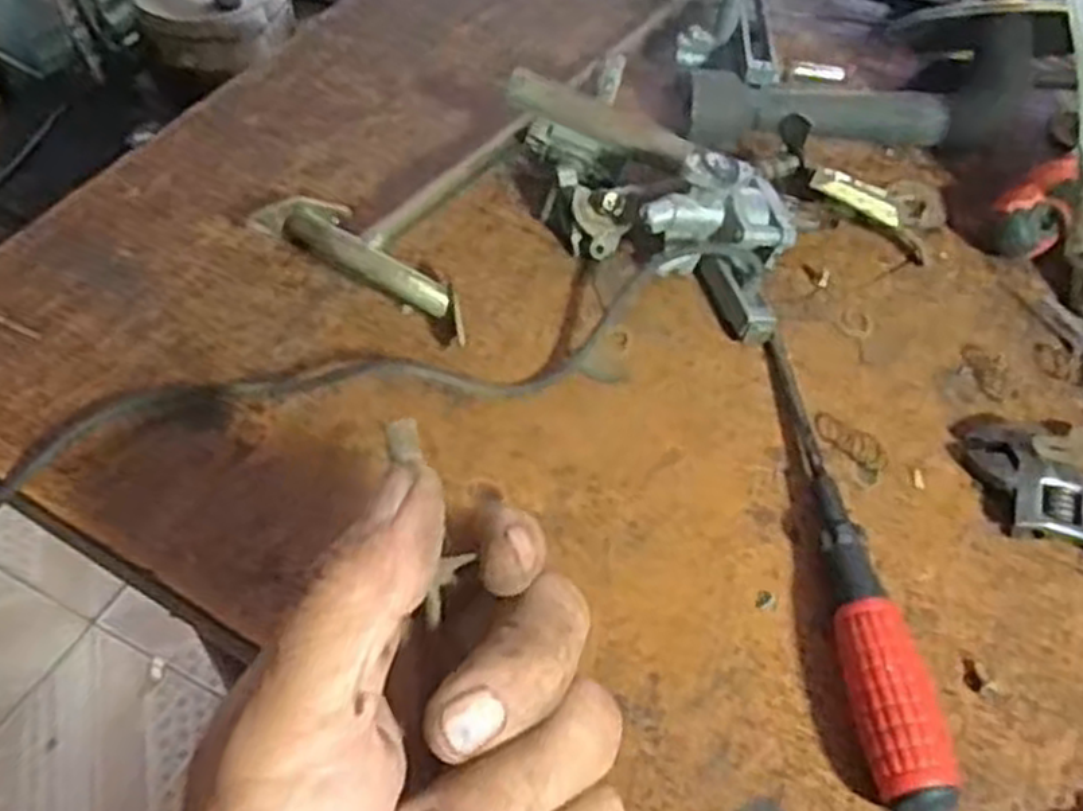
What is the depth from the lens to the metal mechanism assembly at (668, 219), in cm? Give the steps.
Opposite edges: (507, 84), (794, 244)
Real size across the line of sight: about 12.4 cm
Apparent size = sqrt((794 - 507)^2 + (244 - 84)^2) = 329 px
Focal length: about 1030 px
Distance = focal length * real size / apparent size = 1030 * 12.4 / 329 = 38.8 cm
